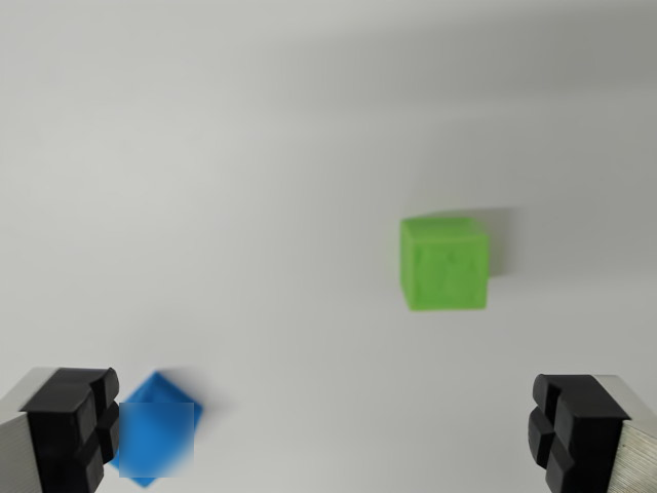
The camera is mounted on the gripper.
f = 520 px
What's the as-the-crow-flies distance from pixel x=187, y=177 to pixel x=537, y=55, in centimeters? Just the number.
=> 26.7
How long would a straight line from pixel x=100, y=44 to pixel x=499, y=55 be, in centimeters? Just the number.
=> 27.9
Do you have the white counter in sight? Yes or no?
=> Yes
